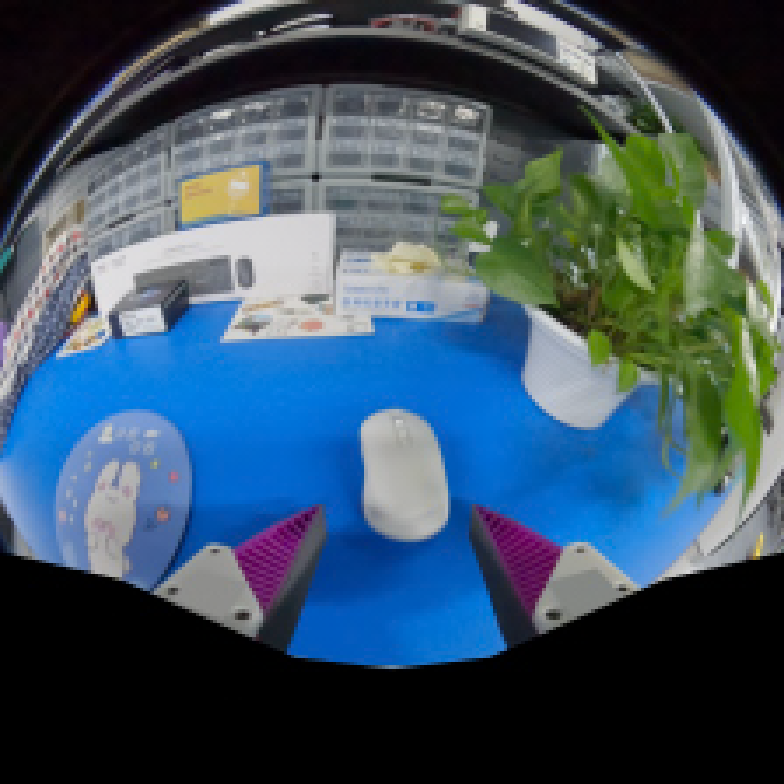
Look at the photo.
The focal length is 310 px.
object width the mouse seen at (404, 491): 6cm
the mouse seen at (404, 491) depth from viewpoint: 20cm
